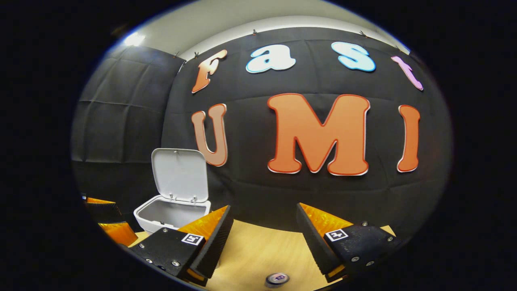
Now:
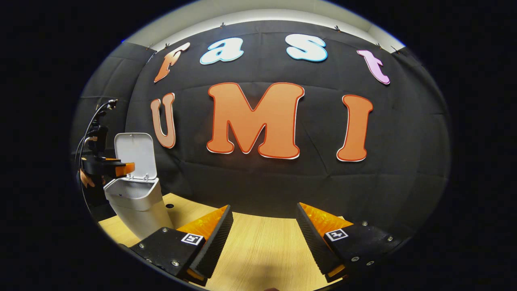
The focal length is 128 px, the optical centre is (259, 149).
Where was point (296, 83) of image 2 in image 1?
[360, 94]
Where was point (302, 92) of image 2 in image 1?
[368, 105]
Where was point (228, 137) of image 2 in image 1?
[295, 155]
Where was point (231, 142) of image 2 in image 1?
[298, 161]
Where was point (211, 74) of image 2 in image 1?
[263, 84]
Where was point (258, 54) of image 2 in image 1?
[313, 63]
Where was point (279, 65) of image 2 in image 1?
[338, 75]
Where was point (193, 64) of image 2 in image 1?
[238, 73]
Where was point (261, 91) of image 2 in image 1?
[329, 104]
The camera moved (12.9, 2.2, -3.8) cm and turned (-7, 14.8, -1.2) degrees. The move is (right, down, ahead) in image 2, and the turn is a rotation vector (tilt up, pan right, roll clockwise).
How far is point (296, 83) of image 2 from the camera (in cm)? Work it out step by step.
Same point in image 1: (360, 94)
Lens distortion: too large to triangulate
Estimated depth ≈ 39.9 cm
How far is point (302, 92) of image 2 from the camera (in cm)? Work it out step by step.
Same point in image 1: (368, 105)
Lens distortion: too large to triangulate
Estimated depth ≈ 39.7 cm
